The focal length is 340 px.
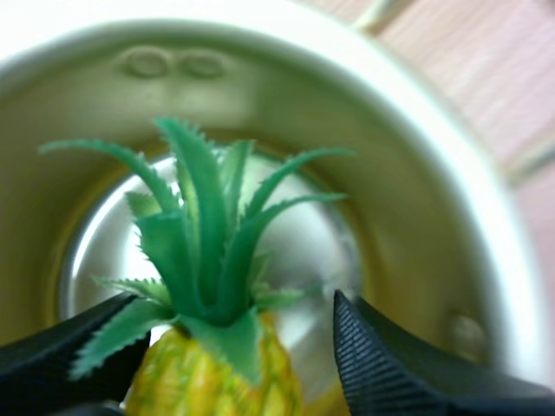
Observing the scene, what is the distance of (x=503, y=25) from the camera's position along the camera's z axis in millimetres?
161

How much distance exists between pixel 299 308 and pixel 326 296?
0.01 meters

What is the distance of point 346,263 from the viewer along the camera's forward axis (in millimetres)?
151

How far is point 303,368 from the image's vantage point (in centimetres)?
14.7

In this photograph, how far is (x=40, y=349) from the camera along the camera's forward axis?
0.07 m

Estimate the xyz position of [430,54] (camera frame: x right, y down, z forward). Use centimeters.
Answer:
(7.2, -7.5, 15.9)

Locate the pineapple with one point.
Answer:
(218,381)

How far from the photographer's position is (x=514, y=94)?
160 millimetres

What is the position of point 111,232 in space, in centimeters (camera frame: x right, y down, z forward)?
(-7.5, 0.9, 14.8)

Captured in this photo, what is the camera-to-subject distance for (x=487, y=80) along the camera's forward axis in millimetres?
159

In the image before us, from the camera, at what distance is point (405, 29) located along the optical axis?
15.9 centimetres

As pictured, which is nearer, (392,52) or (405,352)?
(405,352)

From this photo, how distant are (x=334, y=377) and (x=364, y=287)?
0.137ft

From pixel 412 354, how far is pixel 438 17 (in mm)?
161

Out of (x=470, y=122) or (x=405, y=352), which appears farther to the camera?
(x=470, y=122)

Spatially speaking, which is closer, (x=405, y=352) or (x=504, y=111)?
(x=405, y=352)

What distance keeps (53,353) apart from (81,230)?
0.09 metres

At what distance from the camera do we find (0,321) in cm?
12.5
